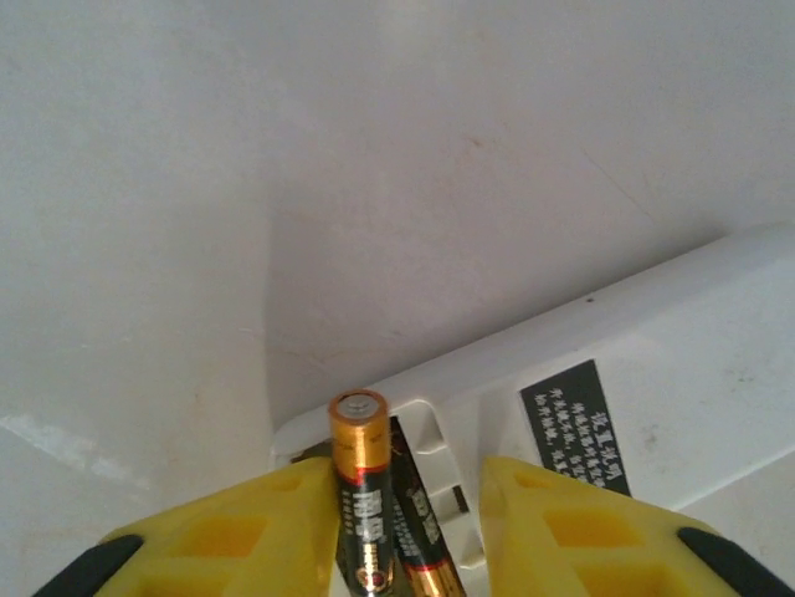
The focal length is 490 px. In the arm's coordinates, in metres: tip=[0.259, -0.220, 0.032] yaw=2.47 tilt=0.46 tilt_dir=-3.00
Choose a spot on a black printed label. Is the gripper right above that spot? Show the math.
Black printed label: at (564, 404)
Spot straight below the gripper: (406, 479)
Gap right in the picture ~ 0.032 m
Gap up in the picture ~ 0.013 m
Picture right, in the arm's axes = (cos(yaw), sin(yaw)) = (cos(2.47), sin(2.47)) = (-0.783, 0.622)
Picture up, in the arm's axes = (-sin(yaw), cos(yaw)) = (-0.622, -0.783)
Move = gap right * picture right + gap up * picture up = 0.032 * (-0.783, 0.622) + 0.013 * (-0.622, -0.783) = (-0.033, 0.010) m
New position = tip + move = (0.259, -0.220) + (-0.033, 0.010) = (0.226, -0.210) m
Length of the move = sqrt((-0.033)**2 + 0.010**2) = 0.034 m
Lined up (within 0.02 m)? 0.034 >= 0.02, so no
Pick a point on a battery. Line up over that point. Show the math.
Battery: at (357, 413)
Spot straight below the gripper: (406, 479)
Gap right in the picture ~ -0.012 m
Gap up in the picture ~ 0.018 m
Picture right, in the arm's axes = (cos(yaw), sin(yaw)) = (cos(2.47), sin(2.47)) = (-0.783, 0.622)
Picture up, in the arm's axes = (-sin(yaw), cos(yaw)) = (-0.622, -0.783)
Move = gap right * picture right + gap up * picture up = -0.012 * (-0.783, 0.622) + 0.018 * (-0.622, -0.783) = (-0.002, -0.022) m
New position = tip + move = (0.259, -0.220) + (-0.002, -0.022) = (0.257, -0.242) m
Length of the move = sqrt((-0.002)**2 + (-0.022)**2) = 0.022 m
Lined up already (within 0.02 m)? 0.022 >= 0.02, so no
